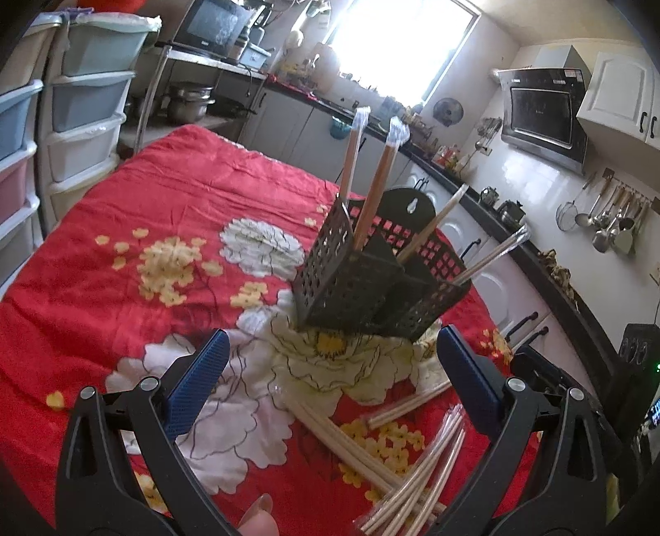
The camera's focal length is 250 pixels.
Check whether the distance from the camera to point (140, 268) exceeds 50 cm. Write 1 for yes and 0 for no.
0
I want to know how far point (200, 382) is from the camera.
8 cm
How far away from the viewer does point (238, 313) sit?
22 cm
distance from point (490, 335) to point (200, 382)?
51 cm
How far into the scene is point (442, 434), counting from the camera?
21 cm
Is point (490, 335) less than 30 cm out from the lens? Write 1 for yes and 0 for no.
0
